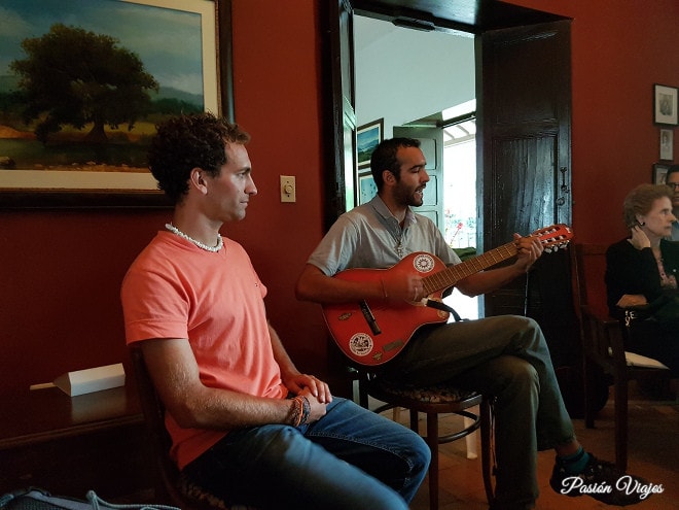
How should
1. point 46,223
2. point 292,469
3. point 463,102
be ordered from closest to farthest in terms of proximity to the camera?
point 292,469 < point 46,223 < point 463,102

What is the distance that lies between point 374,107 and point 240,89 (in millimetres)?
3518

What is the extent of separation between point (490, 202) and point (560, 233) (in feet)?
3.89

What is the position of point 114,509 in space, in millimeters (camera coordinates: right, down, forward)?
(-403, 456, 877)

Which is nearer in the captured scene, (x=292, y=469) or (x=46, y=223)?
(x=292, y=469)

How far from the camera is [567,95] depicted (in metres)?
2.71

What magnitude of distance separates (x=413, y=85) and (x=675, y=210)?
2.59 metres

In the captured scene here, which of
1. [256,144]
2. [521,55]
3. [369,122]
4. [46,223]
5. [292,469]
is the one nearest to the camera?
[292,469]

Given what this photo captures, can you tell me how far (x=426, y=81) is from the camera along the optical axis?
4.46 m

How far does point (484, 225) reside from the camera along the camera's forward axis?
284 cm

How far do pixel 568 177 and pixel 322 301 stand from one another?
183cm

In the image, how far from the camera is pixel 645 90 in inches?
121

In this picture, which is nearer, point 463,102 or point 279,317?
point 279,317

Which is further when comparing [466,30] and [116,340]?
[466,30]

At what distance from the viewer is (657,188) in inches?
88.1

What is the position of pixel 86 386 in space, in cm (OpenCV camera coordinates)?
(-76, 40, 147)

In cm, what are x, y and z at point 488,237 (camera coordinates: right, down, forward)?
(86, -10, 283)

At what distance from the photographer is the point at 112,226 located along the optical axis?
169 centimetres

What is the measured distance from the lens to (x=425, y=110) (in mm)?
4477

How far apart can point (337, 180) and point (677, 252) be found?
5.22 ft

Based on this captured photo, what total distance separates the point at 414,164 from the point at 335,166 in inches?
13.7

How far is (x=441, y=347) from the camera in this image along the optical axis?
1529mm

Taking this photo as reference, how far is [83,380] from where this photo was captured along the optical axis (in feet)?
4.82
